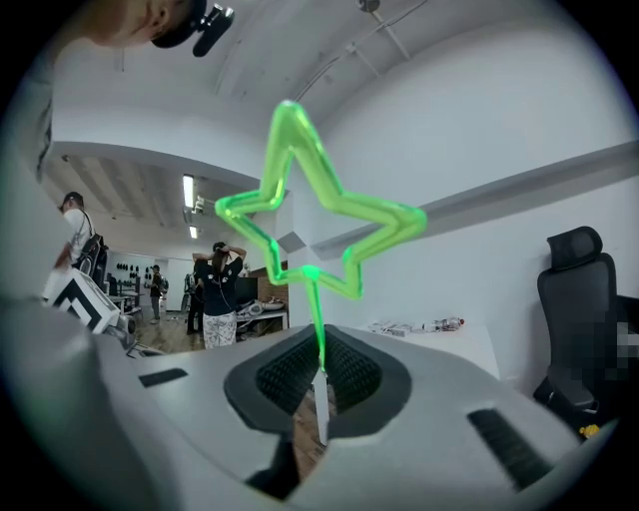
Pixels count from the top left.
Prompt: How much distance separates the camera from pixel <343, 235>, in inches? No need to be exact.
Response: 49 inches.

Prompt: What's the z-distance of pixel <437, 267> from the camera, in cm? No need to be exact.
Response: 79 centimeters.

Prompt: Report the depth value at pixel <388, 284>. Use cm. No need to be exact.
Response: 103 centimeters.

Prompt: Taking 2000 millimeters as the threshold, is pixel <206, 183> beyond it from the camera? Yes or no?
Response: Yes.

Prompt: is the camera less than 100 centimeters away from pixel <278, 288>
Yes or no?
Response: No.

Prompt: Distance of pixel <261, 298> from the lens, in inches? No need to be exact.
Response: 111 inches.

